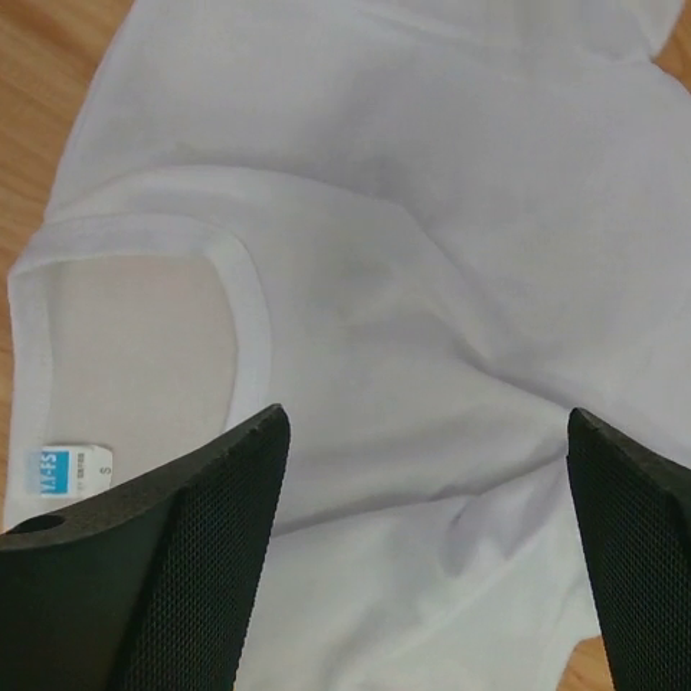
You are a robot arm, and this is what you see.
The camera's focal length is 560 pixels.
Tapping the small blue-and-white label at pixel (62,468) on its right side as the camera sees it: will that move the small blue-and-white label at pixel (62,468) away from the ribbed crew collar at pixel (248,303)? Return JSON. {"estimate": "yes"}
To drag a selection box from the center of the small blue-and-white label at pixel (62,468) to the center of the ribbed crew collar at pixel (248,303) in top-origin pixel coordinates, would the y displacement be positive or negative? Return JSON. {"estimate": "negative"}
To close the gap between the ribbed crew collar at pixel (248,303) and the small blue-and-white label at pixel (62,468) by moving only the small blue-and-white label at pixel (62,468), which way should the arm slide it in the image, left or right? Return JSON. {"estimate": "right"}
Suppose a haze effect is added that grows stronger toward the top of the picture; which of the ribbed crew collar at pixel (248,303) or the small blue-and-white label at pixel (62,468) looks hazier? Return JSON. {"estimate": "the ribbed crew collar"}
